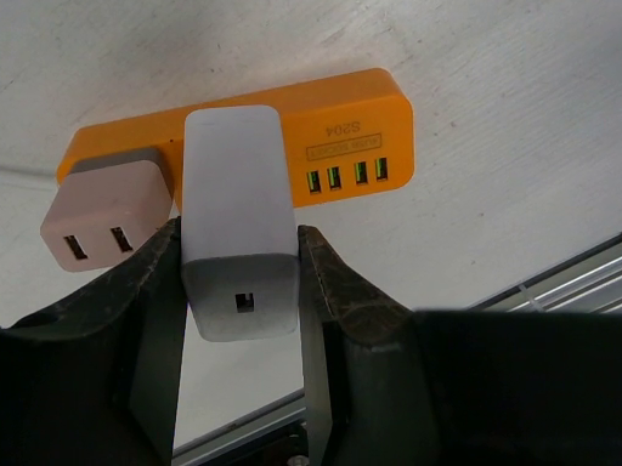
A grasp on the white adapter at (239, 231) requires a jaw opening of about 3 centimeters.
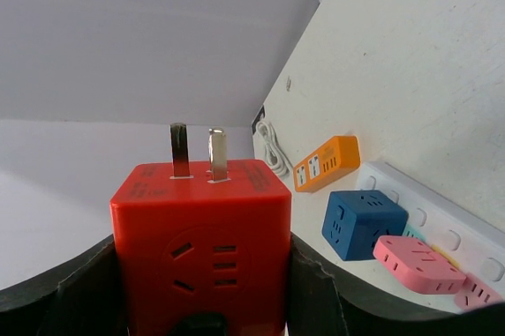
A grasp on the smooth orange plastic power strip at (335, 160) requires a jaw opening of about 5 centimeters.
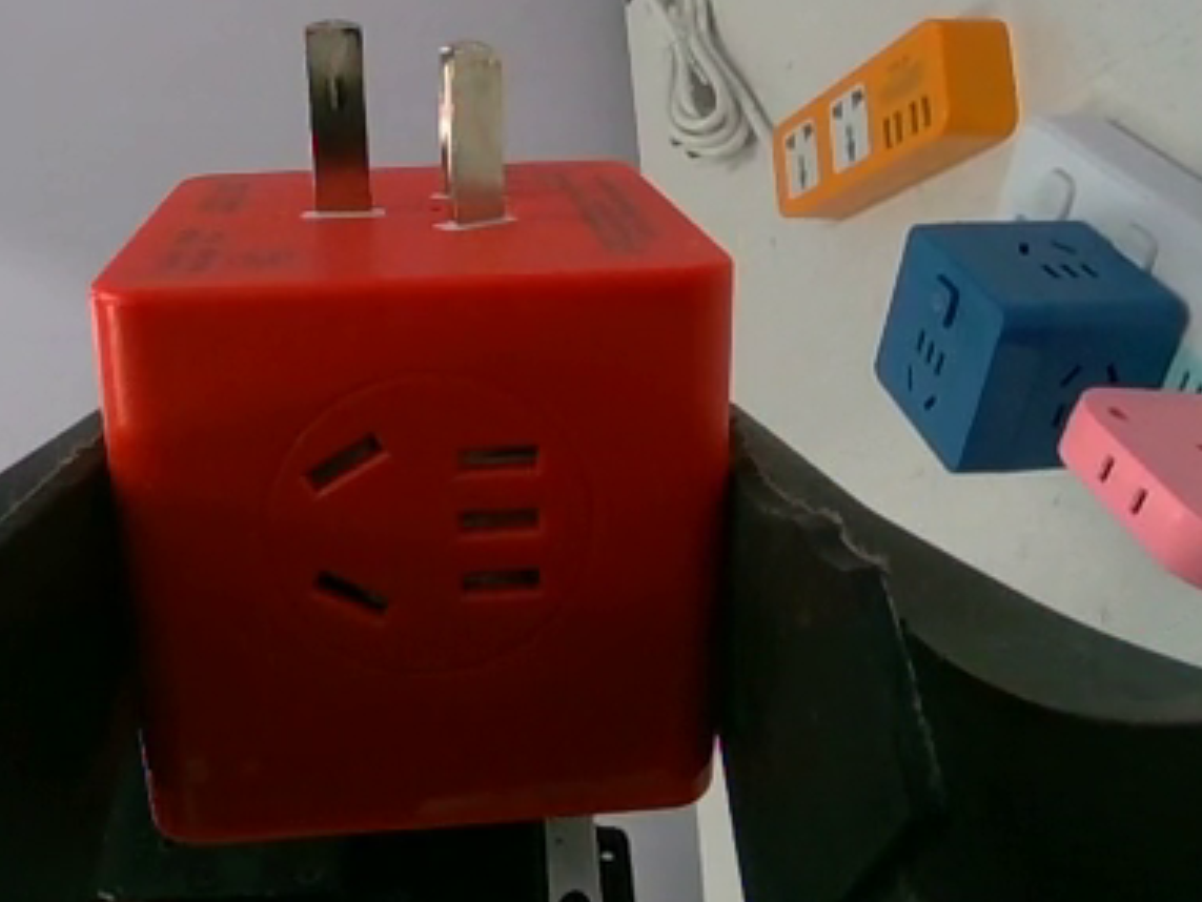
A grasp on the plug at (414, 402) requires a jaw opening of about 6 centimeters.
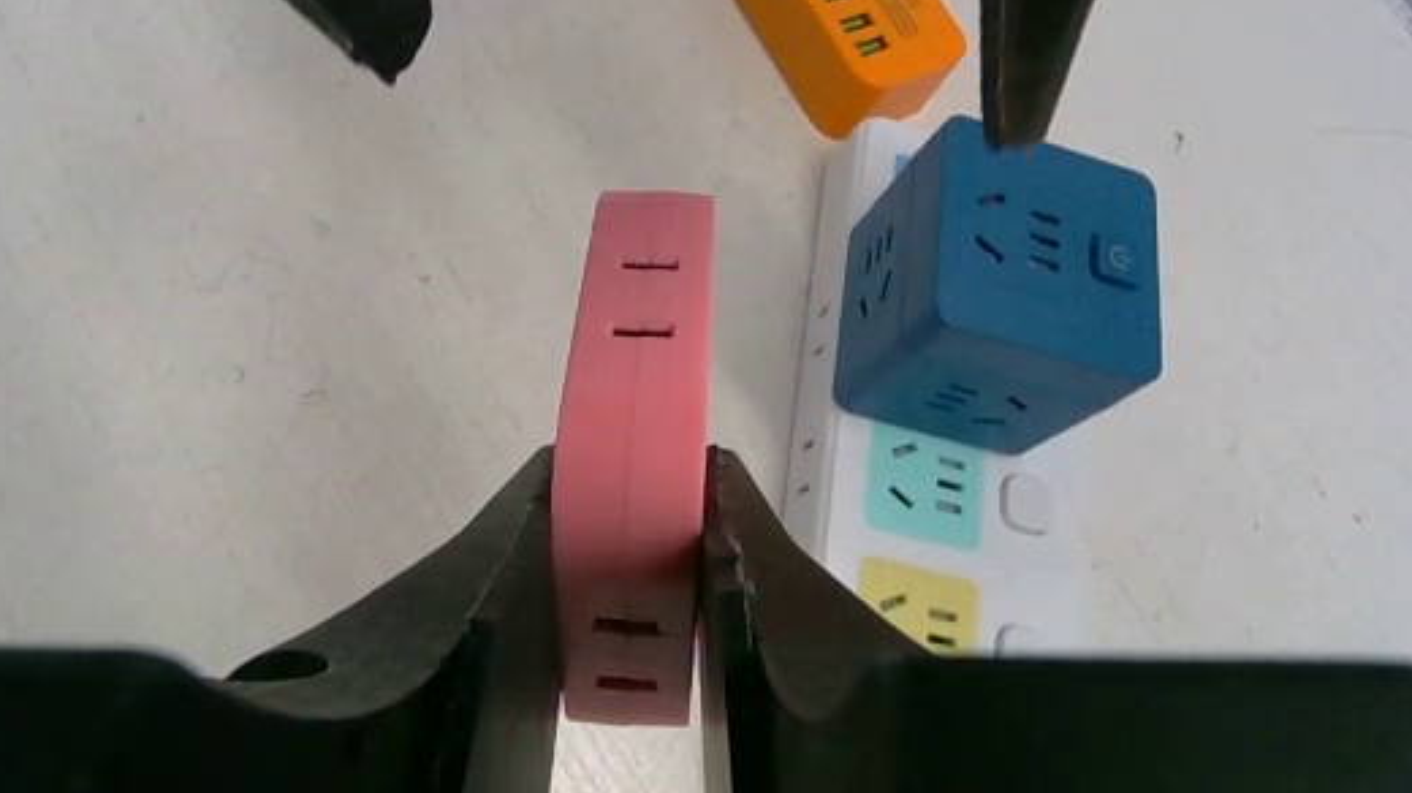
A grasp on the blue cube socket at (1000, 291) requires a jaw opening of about 8 centimeters.
